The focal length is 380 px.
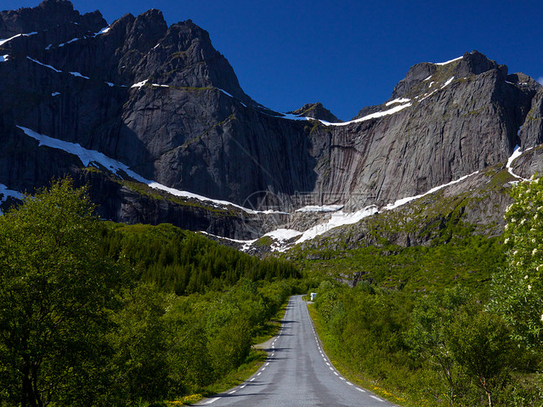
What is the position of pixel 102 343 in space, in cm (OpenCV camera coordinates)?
(-702, 591, 1638)

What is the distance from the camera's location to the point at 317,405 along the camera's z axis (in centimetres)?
1629

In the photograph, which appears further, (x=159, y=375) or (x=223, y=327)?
(x=223, y=327)

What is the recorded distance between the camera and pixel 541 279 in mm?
13990

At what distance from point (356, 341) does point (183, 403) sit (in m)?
27.2

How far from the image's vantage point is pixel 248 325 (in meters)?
52.5

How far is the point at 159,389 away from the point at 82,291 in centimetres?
894

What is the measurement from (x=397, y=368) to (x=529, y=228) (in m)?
24.8

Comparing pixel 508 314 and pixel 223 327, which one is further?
pixel 223 327

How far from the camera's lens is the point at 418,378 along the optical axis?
1136 inches

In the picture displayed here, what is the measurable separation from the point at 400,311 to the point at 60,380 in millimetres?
41855

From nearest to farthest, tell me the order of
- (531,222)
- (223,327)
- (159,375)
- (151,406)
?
(531,222), (151,406), (159,375), (223,327)

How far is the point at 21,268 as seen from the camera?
588 inches

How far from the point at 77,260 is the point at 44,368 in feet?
15.2

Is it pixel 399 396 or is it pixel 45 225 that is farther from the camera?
pixel 399 396

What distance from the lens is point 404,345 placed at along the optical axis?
41.1m

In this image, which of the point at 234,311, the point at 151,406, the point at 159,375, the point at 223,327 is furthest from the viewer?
the point at 234,311

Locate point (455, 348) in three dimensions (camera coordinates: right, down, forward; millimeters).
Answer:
(11358, 8942, 21831)

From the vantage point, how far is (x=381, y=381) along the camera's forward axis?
1242 inches

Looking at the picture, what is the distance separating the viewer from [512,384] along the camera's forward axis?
21900mm

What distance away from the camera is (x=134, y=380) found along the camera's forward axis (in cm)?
2104

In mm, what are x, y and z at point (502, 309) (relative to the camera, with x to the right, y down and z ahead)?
(12124, 5571, 18425)

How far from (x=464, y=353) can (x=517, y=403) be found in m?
4.99
